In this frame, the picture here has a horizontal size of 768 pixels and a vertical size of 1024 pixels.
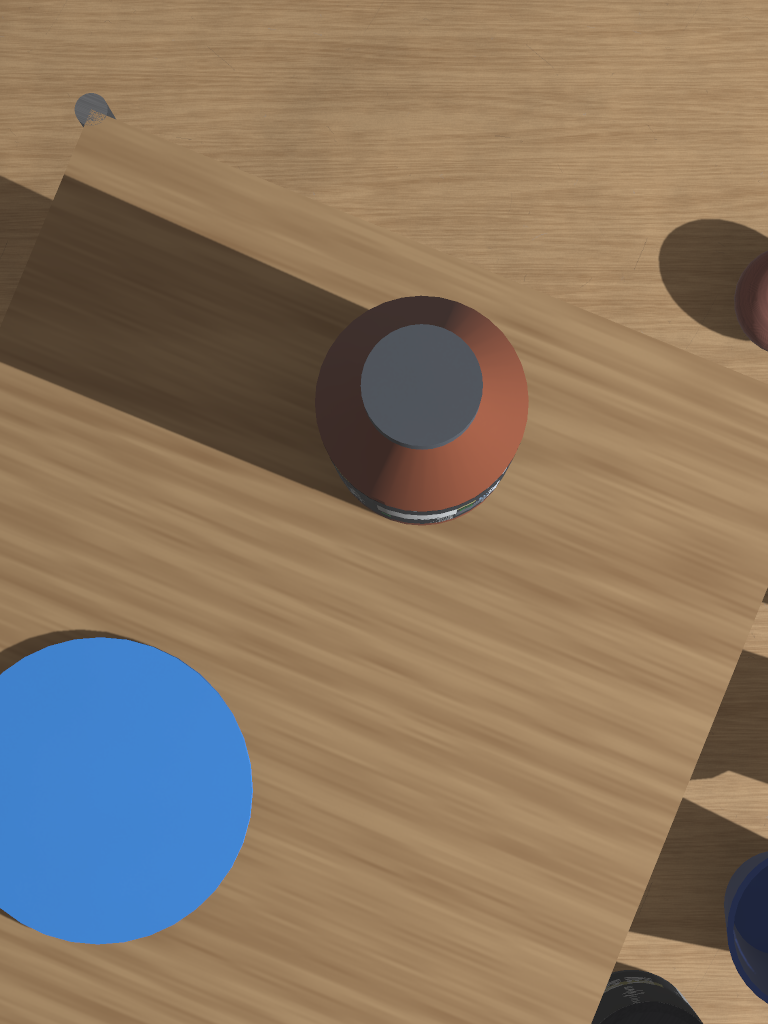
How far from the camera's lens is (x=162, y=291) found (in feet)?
2.61

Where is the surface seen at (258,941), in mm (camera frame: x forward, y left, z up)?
(785, 38, -130)

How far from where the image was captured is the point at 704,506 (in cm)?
78.9

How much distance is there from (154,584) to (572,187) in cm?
60.5

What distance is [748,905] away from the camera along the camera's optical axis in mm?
1318

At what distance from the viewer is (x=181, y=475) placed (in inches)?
31.18

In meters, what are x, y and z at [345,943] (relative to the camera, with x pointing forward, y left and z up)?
(0.785, 0.012, -0.131)

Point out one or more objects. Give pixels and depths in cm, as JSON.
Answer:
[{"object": "bottle", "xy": [421, 408], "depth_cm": 63.5}]

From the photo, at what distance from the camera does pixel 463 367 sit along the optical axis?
635 millimetres

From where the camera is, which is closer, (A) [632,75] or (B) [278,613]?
(B) [278,613]

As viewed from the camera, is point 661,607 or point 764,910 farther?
point 764,910

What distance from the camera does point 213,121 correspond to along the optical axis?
52.92 inches

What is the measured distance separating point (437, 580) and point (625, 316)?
0.57m

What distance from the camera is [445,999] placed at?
784 mm

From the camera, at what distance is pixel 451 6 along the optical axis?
4.414 ft

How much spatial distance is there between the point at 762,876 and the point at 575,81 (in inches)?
16.53

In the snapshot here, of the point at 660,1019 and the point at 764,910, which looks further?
the point at 764,910

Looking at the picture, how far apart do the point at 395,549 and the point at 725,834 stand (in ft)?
1.91
